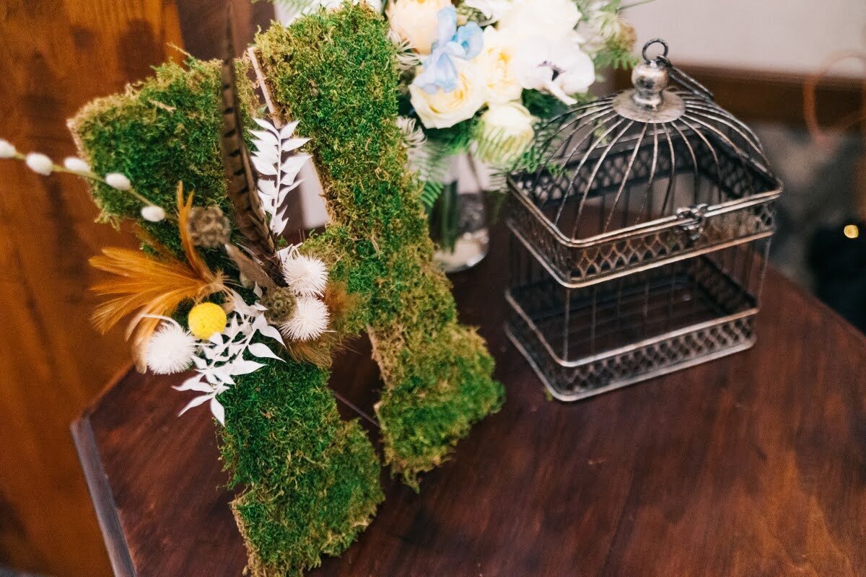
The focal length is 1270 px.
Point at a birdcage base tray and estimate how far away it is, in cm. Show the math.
Location: (631, 355)
Edge pixels: (531, 365), (754, 341)
Apparent span = sqrt((754 - 531)^2 + (365 - 341)^2) = 224 px
Real span: about 15.1 cm
Depth = focal length * real span / apparent span = 1270 * 15.1 / 224 = 85.6 cm
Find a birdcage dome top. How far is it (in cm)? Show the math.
Location: (641, 156)
Edge pixels: (509, 185), (753, 133)
Apparent span = sqrt((753 - 509)^2 + (185 - 133)^2) = 249 px
Real span: about 16.8 cm
Depth = focal length * real span / apparent span = 1270 * 16.8 / 249 = 85.7 cm
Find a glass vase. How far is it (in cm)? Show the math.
Location: (460, 218)
Edge pixels: (457, 272), (462, 155)
Apparent span = sqrt((462 - 457)^2 + (272 - 155)^2) = 117 px
Real span: about 8.6 cm
Depth = focal length * real span / apparent span = 1270 * 8.6 / 117 = 93.4 cm
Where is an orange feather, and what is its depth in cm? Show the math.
Location: (152, 285)
Edge pixels: (99, 329), (194, 248)
Apparent span = sqrt((194 - 99)^2 + (329 - 248)^2) = 125 px
Real span: about 6.4 cm
Depth = focal length * real span / apparent span = 1270 * 6.4 / 125 = 65.0 cm
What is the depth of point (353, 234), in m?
0.738
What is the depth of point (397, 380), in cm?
77.8
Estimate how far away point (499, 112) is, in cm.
78.3
